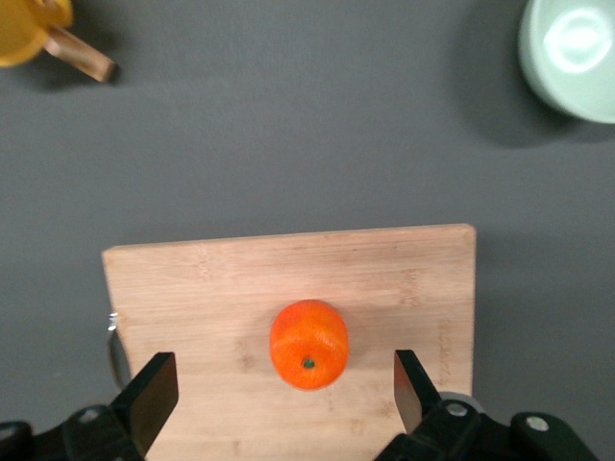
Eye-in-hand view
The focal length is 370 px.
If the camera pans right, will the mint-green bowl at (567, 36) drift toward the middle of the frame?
Yes.
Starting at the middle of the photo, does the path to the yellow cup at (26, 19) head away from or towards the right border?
Away from.
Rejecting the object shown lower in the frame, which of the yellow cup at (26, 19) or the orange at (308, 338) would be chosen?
The yellow cup.
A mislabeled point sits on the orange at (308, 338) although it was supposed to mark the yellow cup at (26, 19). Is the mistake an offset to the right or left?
Right.
